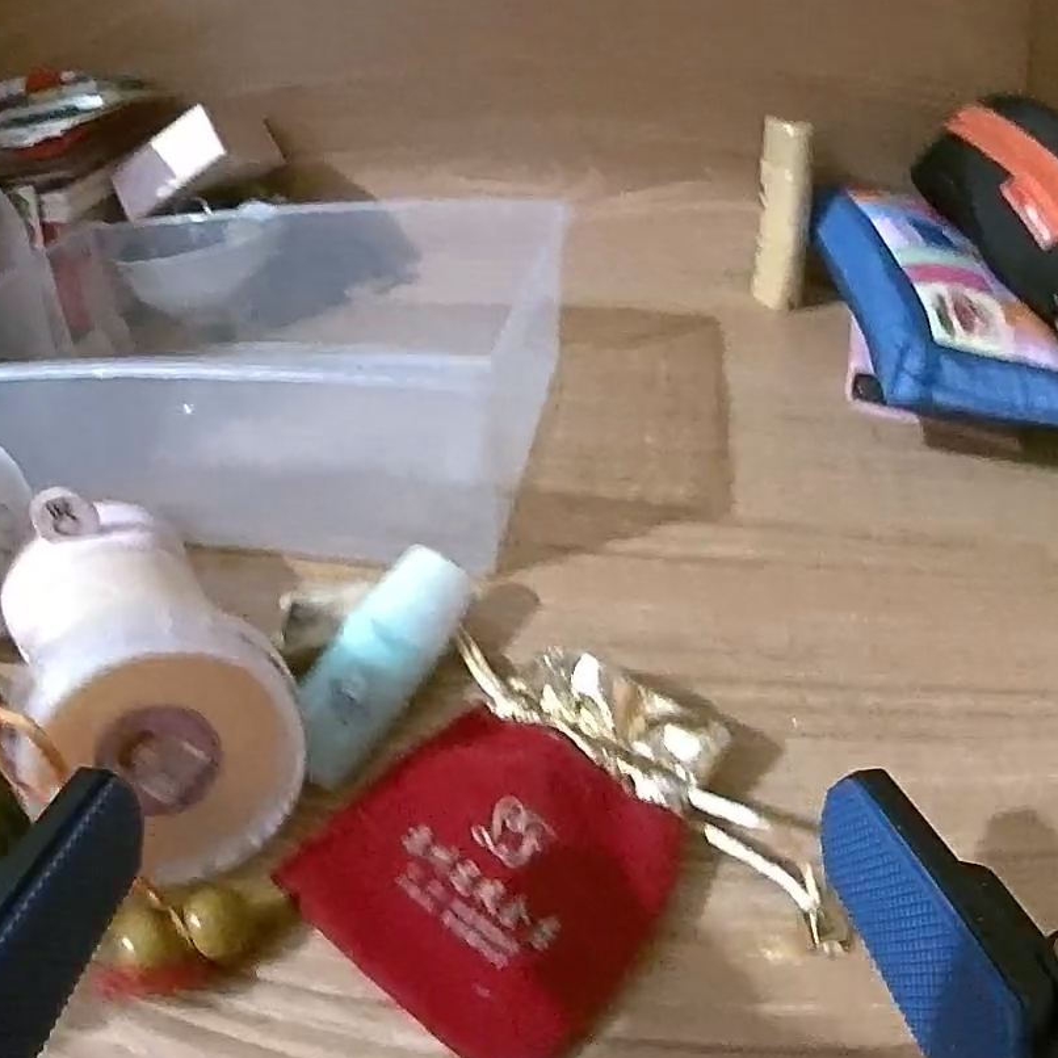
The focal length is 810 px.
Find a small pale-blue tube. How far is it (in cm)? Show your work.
Pixel: (381, 666)
Opposite edges: (335, 638), (414, 697)
Span in the image = √((414 − 335)² + (697 − 638)²) = 99 px
Physical span ≈ 2.5 cm
Distance = focal length × physical span / span in the image = 810 × 2.5 / 99 = 20.5 cm
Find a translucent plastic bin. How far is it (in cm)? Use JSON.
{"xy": [227, 428], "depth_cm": 23.4}
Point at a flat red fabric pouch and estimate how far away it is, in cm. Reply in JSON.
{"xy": [504, 901], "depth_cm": 15.9}
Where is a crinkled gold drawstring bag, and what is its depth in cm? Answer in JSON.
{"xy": [622, 716], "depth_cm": 18.5}
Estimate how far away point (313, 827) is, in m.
0.186
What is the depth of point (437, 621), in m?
0.216
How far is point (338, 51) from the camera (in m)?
0.387
